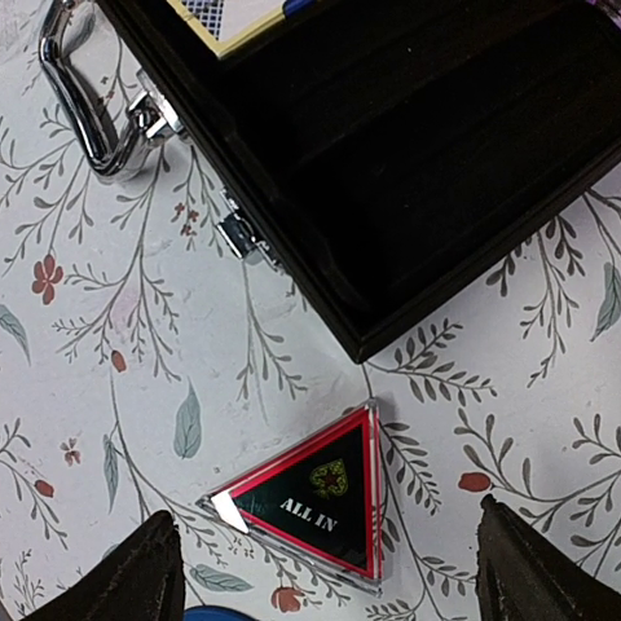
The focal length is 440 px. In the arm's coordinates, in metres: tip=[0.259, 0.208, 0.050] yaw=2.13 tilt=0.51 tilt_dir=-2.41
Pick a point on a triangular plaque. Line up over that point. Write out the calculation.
Triangular plaque: at (309, 501)
Where the gripper would land: (341, 480)
Error right in the image ≈ -0.010 m
Error up in the image ≈ -0.007 m
Image right, in the arm's axes = (cos(yaw), sin(yaw)) = (cos(2.13), sin(2.13)) = (-0.531, 0.848)
Image up, in the arm's axes = (-sin(yaw), cos(yaw)) = (-0.848, -0.531)
Move = error right × image right + error up × image up = -0.010 × (-0.531, 0.848) + (-0.007) × (-0.848, -0.531) = (0.011, -0.005) m
Goal = tip + move = (0.259, 0.208) + (0.011, -0.005) = (0.270, 0.203) m
Length of the move = √(0.011² + (-0.005)²) = 0.012 m
Lined up to begin with (within 0.02 m)? 0.012 < 0.02, so yes
